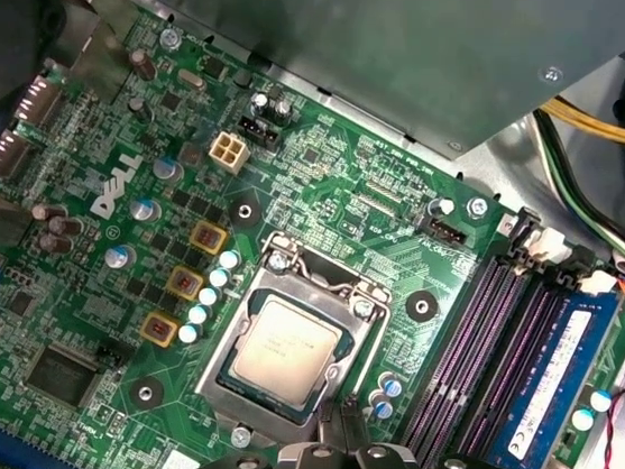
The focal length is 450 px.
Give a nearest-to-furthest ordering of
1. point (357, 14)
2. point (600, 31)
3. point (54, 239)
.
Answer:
point (600, 31)
point (357, 14)
point (54, 239)

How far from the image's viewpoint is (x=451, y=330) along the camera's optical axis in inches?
6.50

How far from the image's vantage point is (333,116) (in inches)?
6.75

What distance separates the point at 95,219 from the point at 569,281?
0.173 metres

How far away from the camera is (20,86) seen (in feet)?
0.369

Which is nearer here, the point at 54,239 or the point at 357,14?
the point at 357,14

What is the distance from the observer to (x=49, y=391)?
0.155m

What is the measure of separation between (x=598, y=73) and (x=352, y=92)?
110 mm

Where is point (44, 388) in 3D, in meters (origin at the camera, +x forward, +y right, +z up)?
(0.155, -0.095, -0.055)

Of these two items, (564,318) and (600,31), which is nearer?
(600,31)

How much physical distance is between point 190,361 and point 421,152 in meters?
0.121

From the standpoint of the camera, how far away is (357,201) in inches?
6.66

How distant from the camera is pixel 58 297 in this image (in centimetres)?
16.0

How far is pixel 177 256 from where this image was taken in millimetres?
163

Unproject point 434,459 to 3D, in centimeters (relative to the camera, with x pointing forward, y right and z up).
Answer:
(15.9, 4.5, -8.3)

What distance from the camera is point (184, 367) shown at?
0.525ft

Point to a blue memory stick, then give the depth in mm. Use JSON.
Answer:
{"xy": [550, 384], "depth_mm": 146}

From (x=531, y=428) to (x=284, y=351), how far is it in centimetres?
8.7
